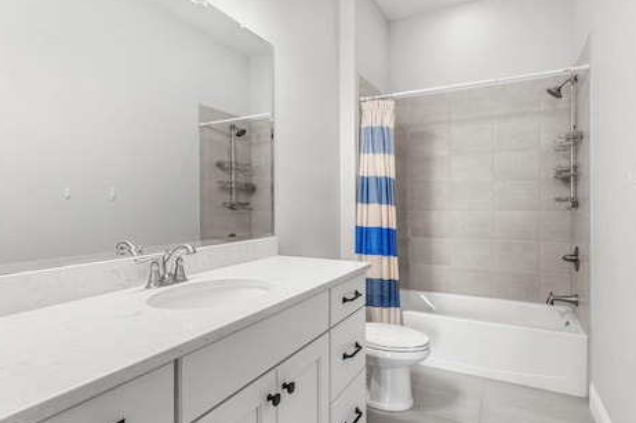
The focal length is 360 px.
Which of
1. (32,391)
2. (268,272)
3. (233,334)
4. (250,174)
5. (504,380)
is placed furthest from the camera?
(504,380)

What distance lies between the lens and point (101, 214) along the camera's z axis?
1.16m

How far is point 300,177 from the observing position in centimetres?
211

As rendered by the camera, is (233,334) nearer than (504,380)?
Yes

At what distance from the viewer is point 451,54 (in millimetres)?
3020

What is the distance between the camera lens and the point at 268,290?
1.24m

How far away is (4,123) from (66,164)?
0.17 metres

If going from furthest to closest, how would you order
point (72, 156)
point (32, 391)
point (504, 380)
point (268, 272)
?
point (504, 380) → point (268, 272) → point (72, 156) → point (32, 391)

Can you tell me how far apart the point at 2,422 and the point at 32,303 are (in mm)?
612

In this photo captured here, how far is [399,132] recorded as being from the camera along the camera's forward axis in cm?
326

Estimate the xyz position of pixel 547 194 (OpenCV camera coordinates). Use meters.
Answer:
(1.77, -0.13, 2.67)

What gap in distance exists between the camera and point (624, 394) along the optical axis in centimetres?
144

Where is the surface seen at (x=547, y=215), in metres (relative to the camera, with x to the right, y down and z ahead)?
(1.77, 0.03, 2.67)

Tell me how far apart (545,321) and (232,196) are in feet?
8.31

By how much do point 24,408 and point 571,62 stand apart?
335 cm

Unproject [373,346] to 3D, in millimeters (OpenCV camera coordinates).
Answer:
(307, 740, 1948)

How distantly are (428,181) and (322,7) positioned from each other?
1647 millimetres

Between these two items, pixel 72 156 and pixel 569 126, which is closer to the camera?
pixel 72 156

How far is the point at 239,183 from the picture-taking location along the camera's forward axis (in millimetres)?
1694

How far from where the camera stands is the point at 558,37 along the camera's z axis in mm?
2638

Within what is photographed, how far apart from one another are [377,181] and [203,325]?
189 cm

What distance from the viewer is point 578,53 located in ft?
7.68

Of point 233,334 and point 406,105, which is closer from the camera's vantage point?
point 233,334
